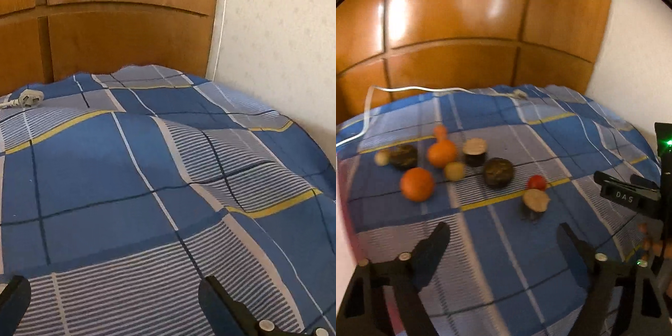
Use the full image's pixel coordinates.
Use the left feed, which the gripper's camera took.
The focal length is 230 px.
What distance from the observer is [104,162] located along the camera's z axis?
0.207 meters

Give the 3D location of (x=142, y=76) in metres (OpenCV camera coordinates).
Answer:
(-0.042, -0.186, 0.426)

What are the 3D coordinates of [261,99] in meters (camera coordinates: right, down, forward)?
(0.208, -0.153, 0.448)

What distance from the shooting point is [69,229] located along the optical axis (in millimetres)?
144

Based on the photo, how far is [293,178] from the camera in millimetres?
210

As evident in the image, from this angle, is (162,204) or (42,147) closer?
(162,204)

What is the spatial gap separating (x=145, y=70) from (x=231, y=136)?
0.251 metres

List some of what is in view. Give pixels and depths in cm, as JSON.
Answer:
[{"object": "plug", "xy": [26, 99], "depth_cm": 26.8}]

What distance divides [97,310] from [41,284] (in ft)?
0.130

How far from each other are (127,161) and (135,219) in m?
0.069

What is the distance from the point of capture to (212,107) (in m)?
0.361

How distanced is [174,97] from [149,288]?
310 mm

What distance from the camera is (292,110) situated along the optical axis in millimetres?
388

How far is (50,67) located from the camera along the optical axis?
14.60 inches

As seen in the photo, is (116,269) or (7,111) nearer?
(116,269)

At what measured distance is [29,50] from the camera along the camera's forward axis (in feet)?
1.061

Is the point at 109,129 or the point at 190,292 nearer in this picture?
the point at 190,292

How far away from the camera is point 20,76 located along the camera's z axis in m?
0.342
